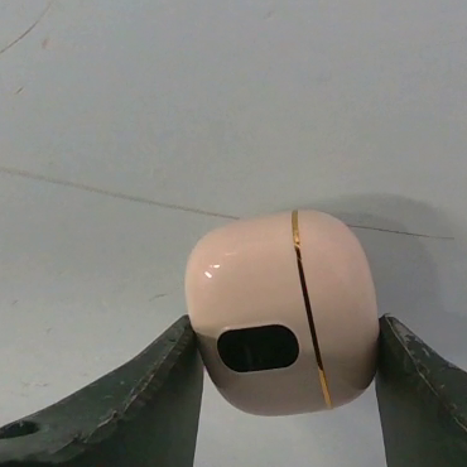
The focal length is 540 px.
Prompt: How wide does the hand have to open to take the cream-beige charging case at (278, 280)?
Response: 42 millimeters

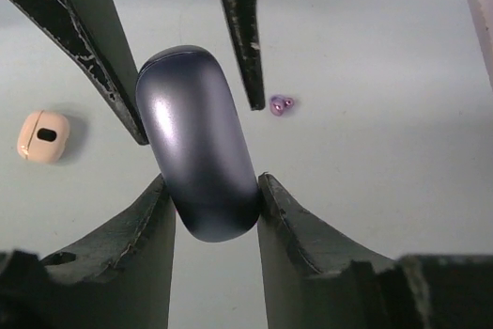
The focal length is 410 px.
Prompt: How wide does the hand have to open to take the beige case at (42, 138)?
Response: 45 millimeters

